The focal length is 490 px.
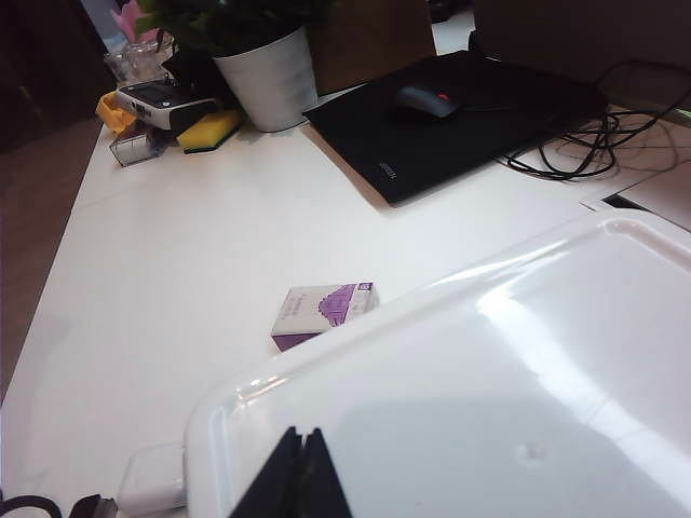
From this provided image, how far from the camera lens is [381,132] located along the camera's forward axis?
0.633 meters

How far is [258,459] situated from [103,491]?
0.471ft

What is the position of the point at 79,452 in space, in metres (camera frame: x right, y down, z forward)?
(-0.205, 0.147, 0.371)

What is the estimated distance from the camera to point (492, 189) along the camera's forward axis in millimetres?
500

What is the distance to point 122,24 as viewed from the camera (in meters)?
1.515

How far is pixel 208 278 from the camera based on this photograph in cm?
51.6

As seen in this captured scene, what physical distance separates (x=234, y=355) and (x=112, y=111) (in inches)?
33.95

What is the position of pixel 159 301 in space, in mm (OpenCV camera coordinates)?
(-199, 45, 509)

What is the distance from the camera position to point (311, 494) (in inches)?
3.20

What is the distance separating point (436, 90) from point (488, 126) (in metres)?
0.152

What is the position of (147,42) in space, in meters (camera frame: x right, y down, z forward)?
(-0.446, -0.470, 1.079)

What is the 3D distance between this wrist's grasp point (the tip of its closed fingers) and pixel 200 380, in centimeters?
32.9

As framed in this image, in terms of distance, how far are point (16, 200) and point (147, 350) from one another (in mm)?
3665

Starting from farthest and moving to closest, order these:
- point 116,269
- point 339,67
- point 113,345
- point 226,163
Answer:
point 339,67
point 226,163
point 116,269
point 113,345

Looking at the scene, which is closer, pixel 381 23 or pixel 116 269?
pixel 116 269

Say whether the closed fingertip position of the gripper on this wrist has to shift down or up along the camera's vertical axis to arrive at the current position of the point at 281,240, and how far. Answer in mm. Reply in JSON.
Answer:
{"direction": "up", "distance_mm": 57}

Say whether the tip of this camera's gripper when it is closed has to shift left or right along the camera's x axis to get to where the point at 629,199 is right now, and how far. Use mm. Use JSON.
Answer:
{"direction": "right", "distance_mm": 249}

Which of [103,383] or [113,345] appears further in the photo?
[113,345]

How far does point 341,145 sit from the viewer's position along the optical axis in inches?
25.19

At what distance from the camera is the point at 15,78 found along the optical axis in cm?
436.0

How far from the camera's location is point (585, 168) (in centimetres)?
47.9

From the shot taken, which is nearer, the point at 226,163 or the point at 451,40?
the point at 226,163

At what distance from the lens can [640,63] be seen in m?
0.487

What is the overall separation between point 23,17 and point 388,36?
4.610m

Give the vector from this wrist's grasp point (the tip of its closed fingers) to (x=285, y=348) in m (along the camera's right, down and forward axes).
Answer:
(-0.043, 0.034, 0.289)

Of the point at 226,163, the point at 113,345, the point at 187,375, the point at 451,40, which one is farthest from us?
the point at 451,40

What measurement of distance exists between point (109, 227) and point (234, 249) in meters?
0.259
